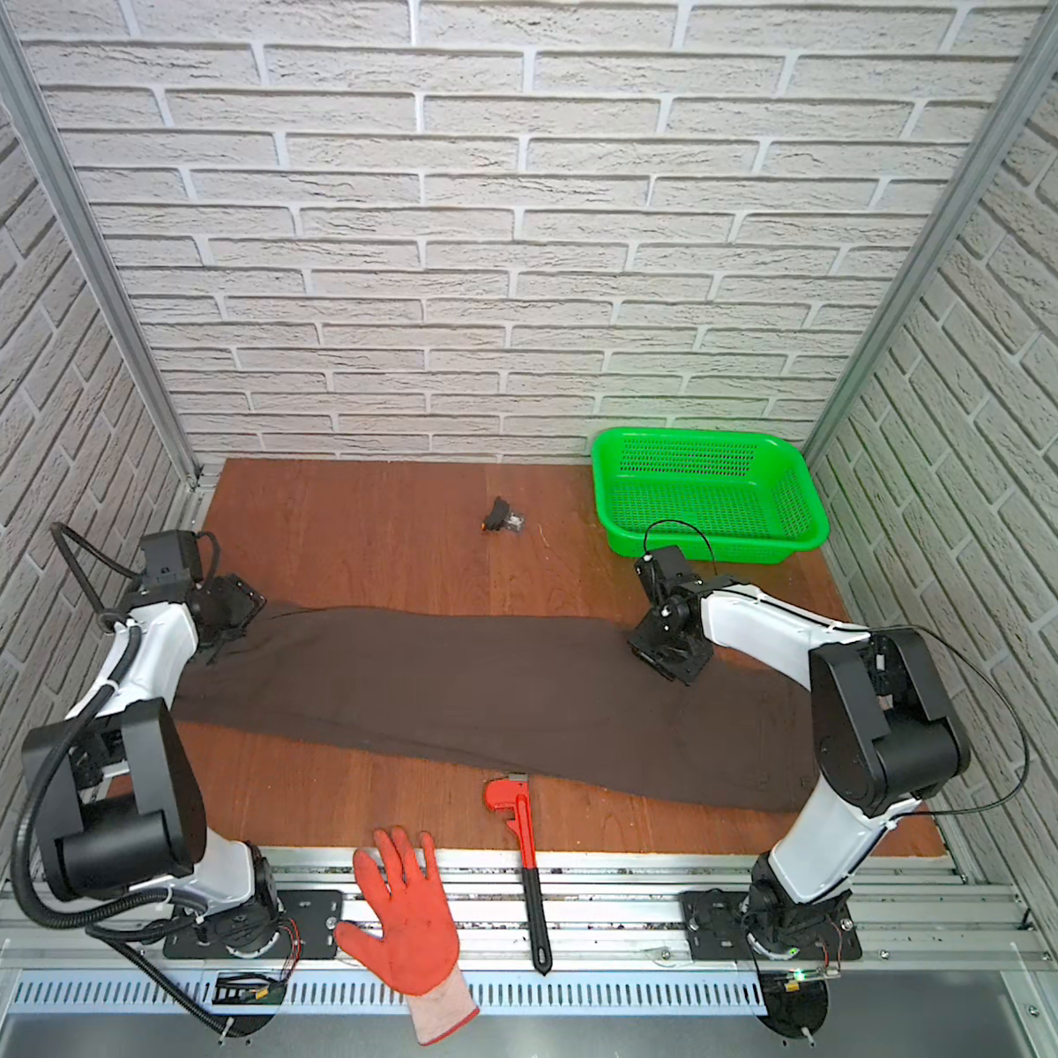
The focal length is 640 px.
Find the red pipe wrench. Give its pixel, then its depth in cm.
(508, 794), 84.2 cm
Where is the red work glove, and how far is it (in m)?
(417, 954), 0.726 m
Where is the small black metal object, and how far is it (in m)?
(500, 517), 1.155 m
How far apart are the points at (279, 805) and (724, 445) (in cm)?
96.9
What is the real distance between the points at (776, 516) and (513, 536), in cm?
48.6
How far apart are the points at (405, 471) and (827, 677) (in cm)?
87.8
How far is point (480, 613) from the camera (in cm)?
104.3
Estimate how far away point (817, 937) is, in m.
0.700
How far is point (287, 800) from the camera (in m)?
0.843
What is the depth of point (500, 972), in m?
0.732
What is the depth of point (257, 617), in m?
0.846
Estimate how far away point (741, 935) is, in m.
0.745
